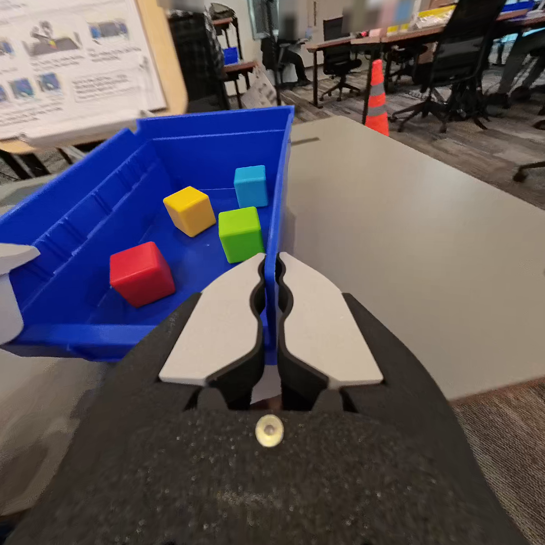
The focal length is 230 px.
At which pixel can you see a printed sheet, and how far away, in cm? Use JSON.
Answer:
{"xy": [73, 65], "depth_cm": 36.6}

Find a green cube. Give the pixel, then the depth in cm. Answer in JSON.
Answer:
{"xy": [240, 233], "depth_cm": 22.2}

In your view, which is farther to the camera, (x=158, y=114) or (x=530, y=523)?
(x=530, y=523)

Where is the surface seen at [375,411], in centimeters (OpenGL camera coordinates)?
(2.5, -3.4, -5.6)

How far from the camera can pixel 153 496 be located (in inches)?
1.59

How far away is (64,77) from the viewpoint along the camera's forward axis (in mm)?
368

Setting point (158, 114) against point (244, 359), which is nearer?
point (244, 359)

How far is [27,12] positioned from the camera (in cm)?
34.6

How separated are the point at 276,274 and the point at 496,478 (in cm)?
95.6

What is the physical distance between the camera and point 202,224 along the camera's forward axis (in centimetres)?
28.6

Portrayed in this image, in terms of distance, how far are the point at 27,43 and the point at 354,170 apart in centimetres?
56.1

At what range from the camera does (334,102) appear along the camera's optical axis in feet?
12.68

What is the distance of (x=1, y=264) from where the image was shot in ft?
0.49

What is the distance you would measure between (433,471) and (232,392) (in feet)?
0.17

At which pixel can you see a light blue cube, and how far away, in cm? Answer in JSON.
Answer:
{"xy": [250, 186], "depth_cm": 29.2}

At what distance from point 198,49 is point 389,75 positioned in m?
4.05

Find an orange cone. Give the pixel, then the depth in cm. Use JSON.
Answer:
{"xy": [377, 100], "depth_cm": 151.3}

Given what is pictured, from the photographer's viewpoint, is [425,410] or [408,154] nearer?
[425,410]

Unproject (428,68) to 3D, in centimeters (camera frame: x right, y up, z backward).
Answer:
(145.7, 191.1, -214.0)

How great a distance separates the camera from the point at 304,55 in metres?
4.98

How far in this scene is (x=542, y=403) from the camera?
0.71 metres

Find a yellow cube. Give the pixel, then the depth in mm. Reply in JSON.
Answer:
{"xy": [190, 210], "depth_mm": 265}

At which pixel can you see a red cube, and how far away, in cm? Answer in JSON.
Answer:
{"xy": [141, 272], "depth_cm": 20.1}
